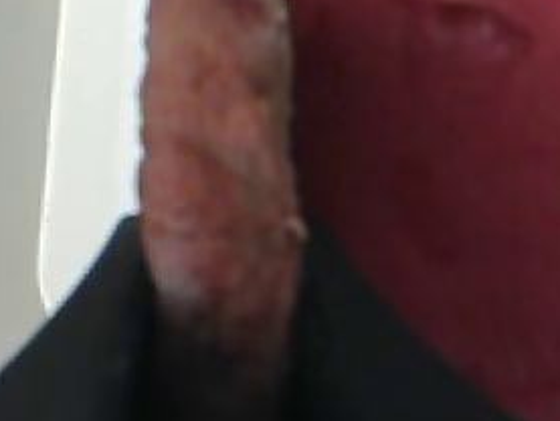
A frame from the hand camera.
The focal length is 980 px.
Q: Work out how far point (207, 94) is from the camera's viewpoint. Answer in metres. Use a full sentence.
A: Looking through the camera, point (207, 94) is about 0.10 m away.
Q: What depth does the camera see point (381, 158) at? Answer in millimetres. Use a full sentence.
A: From the lens, point (381, 158) is about 152 mm away.
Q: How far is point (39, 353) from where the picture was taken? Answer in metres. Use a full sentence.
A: The distance from the camera to point (39, 353) is 0.09 m.
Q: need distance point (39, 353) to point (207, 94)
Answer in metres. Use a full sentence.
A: The real-world distance between point (39, 353) and point (207, 94) is approximately 0.03 m.
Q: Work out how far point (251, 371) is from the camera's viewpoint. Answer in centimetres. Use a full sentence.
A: Point (251, 371) sits 10 cm from the camera.
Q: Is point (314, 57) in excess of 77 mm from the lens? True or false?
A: True.
